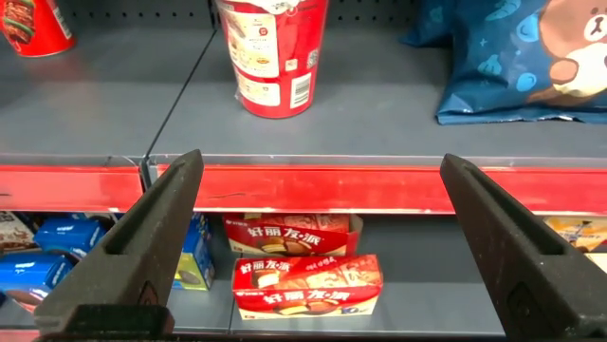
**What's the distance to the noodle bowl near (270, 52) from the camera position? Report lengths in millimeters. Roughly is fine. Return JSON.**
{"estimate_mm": 243}

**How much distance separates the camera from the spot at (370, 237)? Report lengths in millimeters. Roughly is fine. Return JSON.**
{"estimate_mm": 687}

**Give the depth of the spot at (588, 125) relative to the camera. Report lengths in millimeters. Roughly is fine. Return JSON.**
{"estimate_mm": 284}

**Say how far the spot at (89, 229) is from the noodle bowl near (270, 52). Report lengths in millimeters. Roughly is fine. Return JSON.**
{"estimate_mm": 501}

